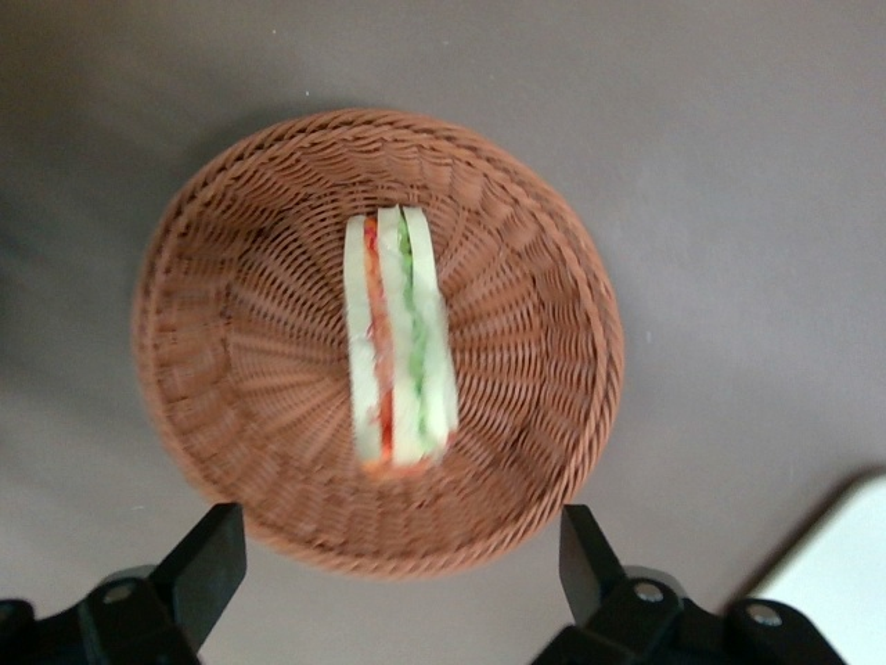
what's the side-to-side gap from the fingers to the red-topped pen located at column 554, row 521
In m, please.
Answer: No red-topped pen visible.
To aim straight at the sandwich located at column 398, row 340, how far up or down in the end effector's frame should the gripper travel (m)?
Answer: 0.034 metres up.
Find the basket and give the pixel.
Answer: column 236, row 345
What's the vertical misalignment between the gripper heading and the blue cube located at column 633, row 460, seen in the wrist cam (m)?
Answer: Not in view.
